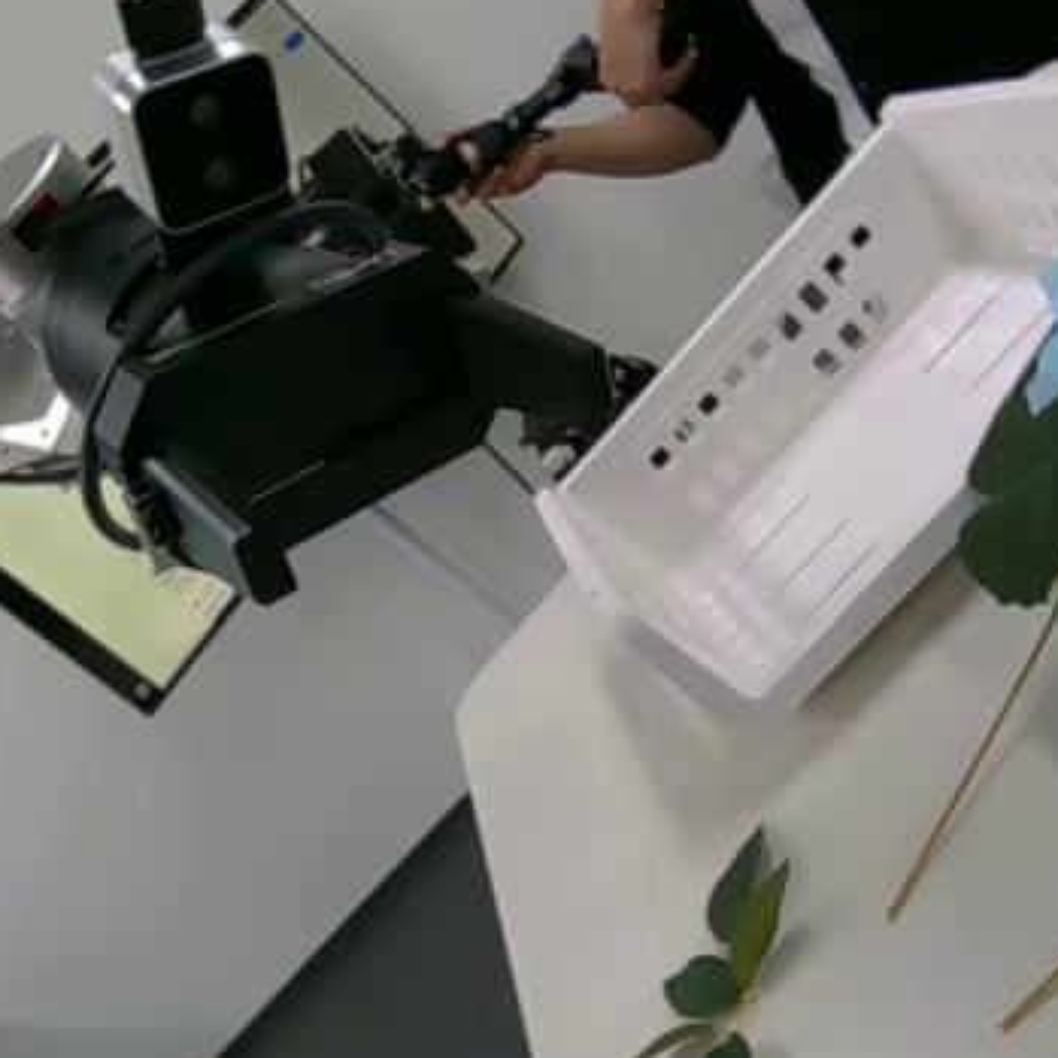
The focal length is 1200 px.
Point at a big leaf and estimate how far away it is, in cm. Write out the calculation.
Pixel: (701, 986)
Edges: (688, 964), (714, 1016)
Size in the image = √((714 − 688)² + (1016 − 964)²) = 58 px
Actual size ≈ 2.7 cm
Depth = focal length × actual size / size in the image = 1200 × 2.7 / 58 = 55.9 cm
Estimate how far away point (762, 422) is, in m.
0.836
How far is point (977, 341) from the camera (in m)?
0.745
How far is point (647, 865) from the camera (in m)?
0.672
